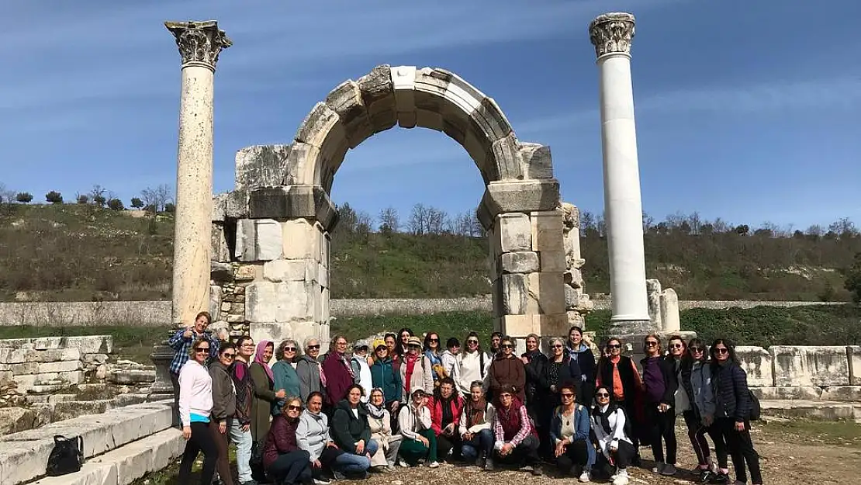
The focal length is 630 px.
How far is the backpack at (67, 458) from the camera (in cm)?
494.5
